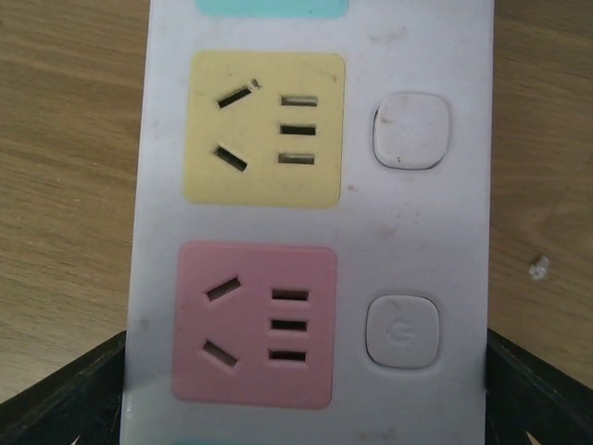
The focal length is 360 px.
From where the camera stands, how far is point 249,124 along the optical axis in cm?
7.4

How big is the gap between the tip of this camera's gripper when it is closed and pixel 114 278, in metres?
0.061

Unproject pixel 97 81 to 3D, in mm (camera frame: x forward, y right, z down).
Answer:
(112, -63, -45)

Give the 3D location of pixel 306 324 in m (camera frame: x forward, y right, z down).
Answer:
(0.072, 0.002, 0.020)

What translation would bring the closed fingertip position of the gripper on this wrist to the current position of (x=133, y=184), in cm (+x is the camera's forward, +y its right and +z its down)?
(1.6, -5.1, -4.5)

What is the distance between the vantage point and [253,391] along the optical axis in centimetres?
7.1

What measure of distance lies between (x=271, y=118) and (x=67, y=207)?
3.04 inches

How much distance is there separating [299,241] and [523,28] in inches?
4.10

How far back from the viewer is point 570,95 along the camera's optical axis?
11.2 centimetres

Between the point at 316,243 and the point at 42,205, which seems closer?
the point at 316,243

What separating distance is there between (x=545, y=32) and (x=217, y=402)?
14.0 cm

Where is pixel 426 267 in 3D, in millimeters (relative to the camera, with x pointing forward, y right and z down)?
(73, 26, 9)

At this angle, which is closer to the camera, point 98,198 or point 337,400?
point 337,400

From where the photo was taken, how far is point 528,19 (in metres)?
0.113

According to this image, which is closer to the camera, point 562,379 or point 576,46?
point 562,379

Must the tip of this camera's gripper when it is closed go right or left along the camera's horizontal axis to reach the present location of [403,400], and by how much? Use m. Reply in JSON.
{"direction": "right", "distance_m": 0.020}

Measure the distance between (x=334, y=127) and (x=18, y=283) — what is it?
0.352 ft

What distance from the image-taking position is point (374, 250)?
0.238 ft

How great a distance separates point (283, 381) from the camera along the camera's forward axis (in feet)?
0.232

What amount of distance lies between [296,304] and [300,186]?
0.023m

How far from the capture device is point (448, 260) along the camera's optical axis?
0.240 feet

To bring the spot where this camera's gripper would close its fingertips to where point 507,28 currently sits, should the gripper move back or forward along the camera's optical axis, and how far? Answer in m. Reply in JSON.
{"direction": "forward", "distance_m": 0.017}

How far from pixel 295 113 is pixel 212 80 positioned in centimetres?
1.9

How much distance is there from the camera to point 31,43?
11.3 centimetres

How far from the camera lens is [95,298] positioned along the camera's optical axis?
0.110 meters
